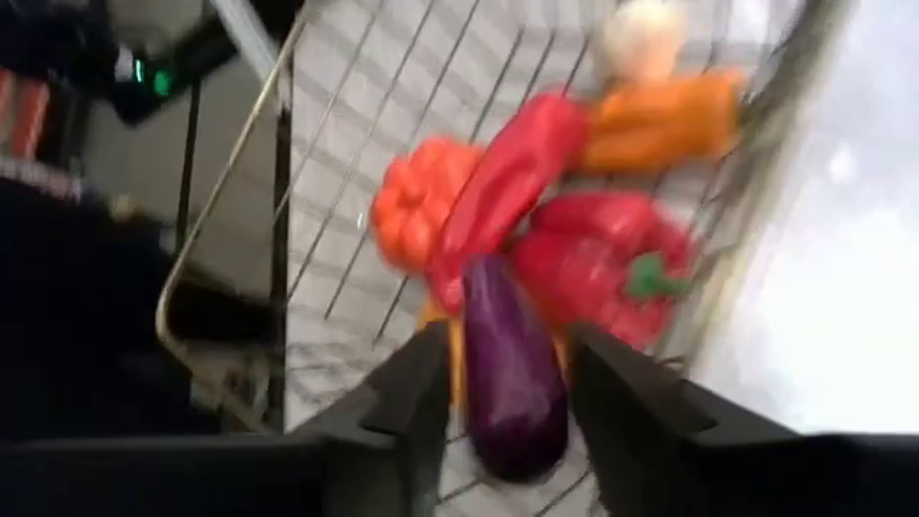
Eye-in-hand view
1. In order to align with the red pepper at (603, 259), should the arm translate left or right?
right
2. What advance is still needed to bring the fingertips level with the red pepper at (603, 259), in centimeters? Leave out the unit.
8.2
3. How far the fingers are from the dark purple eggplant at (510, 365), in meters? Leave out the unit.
0.012
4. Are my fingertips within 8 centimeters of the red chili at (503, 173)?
Nope
